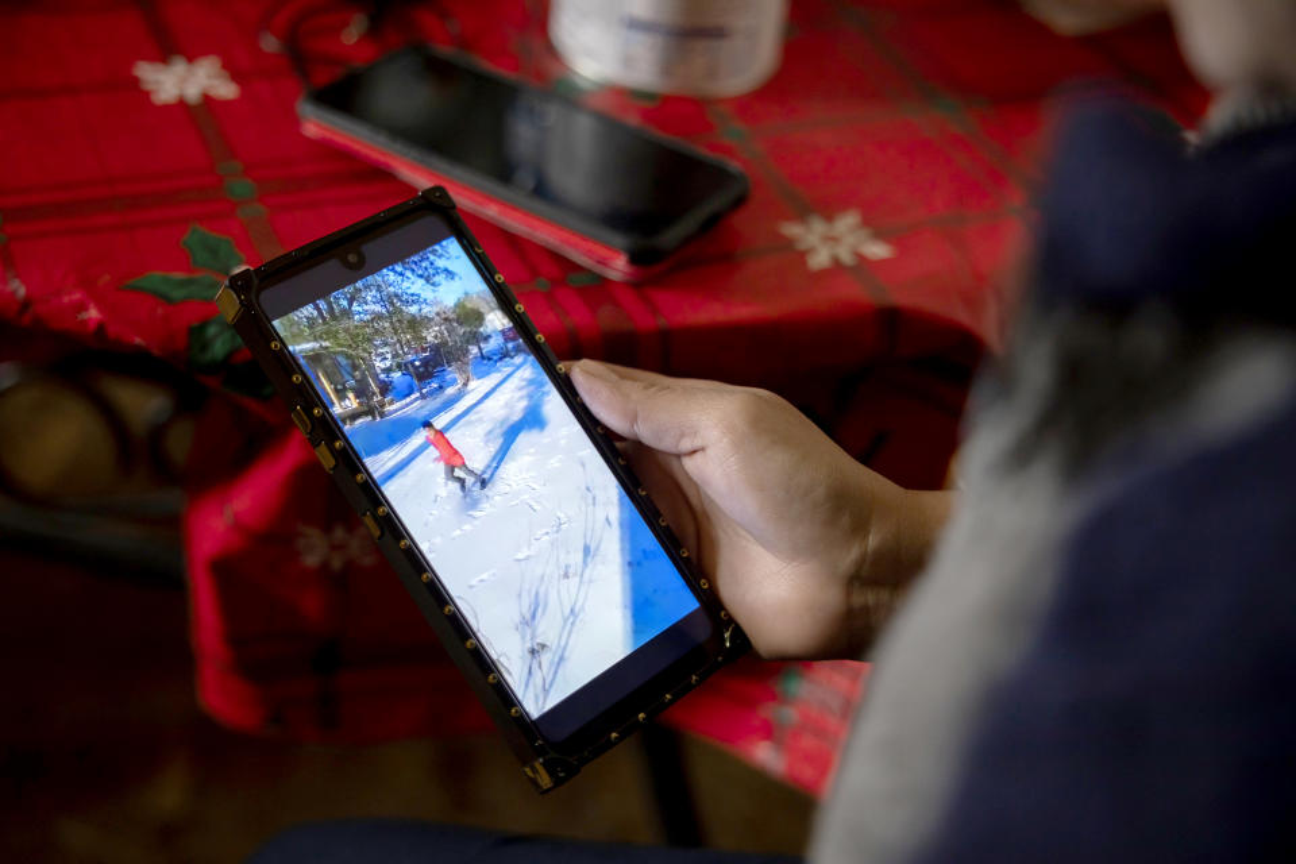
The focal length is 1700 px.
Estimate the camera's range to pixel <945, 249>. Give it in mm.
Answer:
Roughly 546 mm
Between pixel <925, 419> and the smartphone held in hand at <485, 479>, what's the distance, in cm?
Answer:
Roughly 15.1 cm
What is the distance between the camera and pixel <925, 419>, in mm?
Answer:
Roughly 550 mm
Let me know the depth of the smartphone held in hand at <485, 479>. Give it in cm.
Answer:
Roughly 48.7 cm
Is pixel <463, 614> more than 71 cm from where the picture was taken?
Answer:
No
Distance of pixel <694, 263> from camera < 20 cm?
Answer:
No
